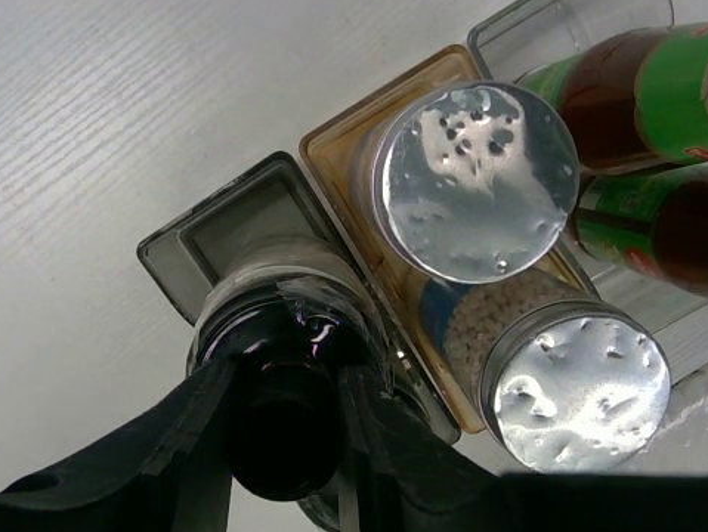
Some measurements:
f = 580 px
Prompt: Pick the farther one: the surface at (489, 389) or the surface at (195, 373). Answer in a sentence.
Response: Comparing the surface at (489, 389) with the surface at (195, 373), the object at greater depth is the surface at (489, 389).

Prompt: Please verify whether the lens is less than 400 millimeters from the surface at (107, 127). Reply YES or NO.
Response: YES

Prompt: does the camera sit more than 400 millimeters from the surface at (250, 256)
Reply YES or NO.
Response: NO

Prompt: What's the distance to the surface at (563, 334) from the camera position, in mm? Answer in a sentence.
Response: From the lens, the surface at (563, 334) is about 177 millimeters away.

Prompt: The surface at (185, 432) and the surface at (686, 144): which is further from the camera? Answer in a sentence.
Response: Depth comparison of the surface at (185, 432) and the surface at (686, 144): the farther is the surface at (686, 144).

